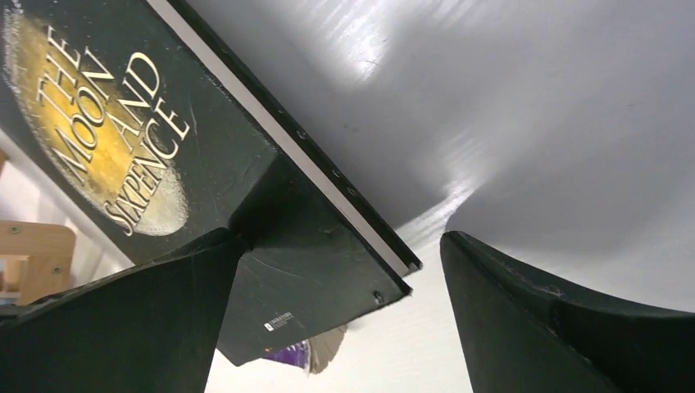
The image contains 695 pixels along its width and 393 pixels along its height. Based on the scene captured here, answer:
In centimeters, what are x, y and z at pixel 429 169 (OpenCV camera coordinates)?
(3.4, -1.0, 14.3)

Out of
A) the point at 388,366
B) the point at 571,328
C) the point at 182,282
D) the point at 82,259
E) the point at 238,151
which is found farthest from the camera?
the point at 82,259

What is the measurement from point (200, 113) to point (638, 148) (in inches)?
5.67

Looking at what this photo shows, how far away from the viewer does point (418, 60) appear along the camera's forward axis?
0.12m

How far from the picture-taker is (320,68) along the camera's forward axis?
14.1 cm

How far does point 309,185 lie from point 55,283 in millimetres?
293

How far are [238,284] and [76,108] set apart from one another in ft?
0.35

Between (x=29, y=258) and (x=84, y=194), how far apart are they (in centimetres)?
15.9

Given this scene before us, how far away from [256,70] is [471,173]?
0.328 ft

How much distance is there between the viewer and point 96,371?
0.213ft

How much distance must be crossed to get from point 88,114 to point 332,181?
116mm

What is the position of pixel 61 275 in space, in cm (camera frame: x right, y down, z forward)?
(-23.7, 6.8, 29.3)

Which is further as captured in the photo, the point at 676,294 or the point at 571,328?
the point at 676,294

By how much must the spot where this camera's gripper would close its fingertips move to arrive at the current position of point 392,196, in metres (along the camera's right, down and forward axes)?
(0.024, -0.018, 0.008)

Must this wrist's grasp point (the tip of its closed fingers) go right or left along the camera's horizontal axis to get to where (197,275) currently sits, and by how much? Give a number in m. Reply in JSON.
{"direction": "left", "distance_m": 0.043}

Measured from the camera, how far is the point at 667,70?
0.10m

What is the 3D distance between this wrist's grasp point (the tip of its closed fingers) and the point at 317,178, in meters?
0.04

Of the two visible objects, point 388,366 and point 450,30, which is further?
point 388,366

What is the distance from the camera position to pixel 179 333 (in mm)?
96

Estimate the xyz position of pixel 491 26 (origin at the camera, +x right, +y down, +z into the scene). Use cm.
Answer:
(4.6, -5.3, 11.0)

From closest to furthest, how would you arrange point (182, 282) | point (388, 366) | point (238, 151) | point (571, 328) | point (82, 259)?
point (571, 328)
point (182, 282)
point (238, 151)
point (388, 366)
point (82, 259)

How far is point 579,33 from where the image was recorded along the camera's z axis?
0.334 ft

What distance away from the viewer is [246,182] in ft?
0.42

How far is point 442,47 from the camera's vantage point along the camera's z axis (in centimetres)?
11.9

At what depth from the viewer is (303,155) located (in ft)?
0.39

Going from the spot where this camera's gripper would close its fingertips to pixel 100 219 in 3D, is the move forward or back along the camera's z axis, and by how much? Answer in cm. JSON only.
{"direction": "forward", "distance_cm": 4.7}

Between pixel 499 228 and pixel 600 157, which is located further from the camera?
pixel 499 228
